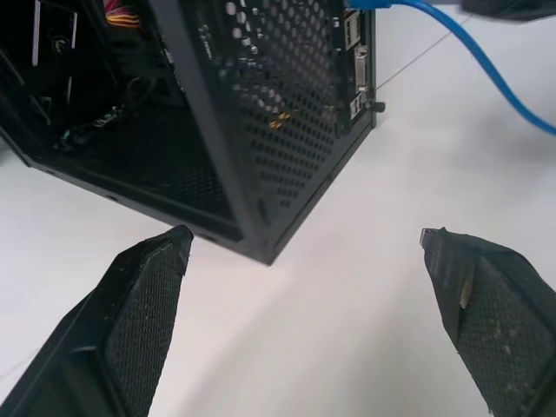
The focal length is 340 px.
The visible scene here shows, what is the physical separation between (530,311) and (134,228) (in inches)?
11.51

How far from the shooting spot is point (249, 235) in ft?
0.722

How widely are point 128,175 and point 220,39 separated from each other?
234 mm

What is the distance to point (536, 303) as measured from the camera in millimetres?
60

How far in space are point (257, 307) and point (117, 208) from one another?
186 mm

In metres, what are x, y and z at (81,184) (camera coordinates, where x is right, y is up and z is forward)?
(-0.208, 0.028, 0.359)

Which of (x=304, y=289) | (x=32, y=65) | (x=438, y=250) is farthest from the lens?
(x=32, y=65)

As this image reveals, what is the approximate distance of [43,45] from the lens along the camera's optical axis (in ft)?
1.226

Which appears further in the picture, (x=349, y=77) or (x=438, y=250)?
(x=349, y=77)

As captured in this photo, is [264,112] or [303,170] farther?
[303,170]

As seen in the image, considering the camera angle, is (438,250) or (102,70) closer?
(438,250)

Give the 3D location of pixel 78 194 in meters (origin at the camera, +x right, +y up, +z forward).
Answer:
(-0.209, 0.018, 0.356)

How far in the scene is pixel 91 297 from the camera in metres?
0.065

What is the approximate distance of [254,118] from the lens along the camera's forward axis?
18.1 cm

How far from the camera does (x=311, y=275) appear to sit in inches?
8.89

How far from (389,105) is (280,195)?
0.637 feet

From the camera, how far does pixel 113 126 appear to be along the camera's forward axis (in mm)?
431

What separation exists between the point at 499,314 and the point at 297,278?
0.164 metres

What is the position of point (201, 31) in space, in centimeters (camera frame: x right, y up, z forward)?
(-3.1, 7.3, 13.9)

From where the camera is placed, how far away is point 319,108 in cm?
23.6

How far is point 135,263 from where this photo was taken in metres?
0.073

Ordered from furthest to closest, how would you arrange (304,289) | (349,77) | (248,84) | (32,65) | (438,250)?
1. (32,65)
2. (349,77)
3. (304,289)
4. (248,84)
5. (438,250)

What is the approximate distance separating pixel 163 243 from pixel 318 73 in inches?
7.01
